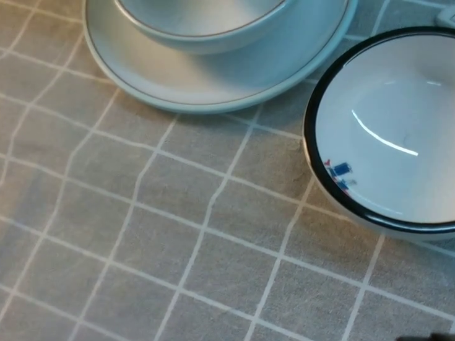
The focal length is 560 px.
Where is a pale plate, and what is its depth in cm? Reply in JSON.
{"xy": [185, 82], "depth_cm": 36.0}
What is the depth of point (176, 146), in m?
0.357
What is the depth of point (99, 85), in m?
0.384
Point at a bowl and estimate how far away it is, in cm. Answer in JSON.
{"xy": [427, 124], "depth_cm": 30.4}
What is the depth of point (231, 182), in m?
0.342
